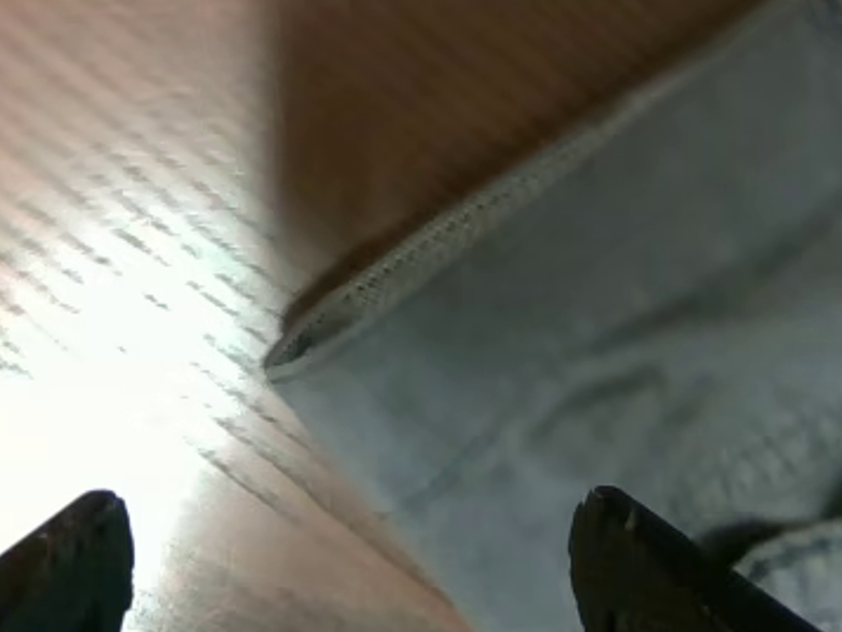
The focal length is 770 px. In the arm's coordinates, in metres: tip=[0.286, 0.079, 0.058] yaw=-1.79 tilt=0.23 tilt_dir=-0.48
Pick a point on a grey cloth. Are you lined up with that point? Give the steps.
Grey cloth: at (751, 317)
Spot straight below the gripper: (331, 340)
Offset right in the picture: about 0.091 m
Offset up in the picture: about 0.005 m
Picture right, in the arm's axes = (cos(yaw), sin(yaw)) = (cos(-1.79), sin(-1.79)) = (-0.217, -0.976)
Picture up, in the arm's axes = (-sin(yaw), cos(yaw)) = (0.976, -0.217)
Move = offset right * picture right + offset up * picture up = 0.091 * (-0.217, -0.976) + 0.005 * (0.976, -0.217) = (-0.015, -0.090) m
New position = tip + move = (0.286, 0.079) + (-0.015, -0.090) = (0.271, -0.011) m
Length of the move = sqrt((-0.015)^2 + (-0.090)^2) = 0.091 m
Lined up (within 0.02 m)? 0.091 >= 0.02, so no
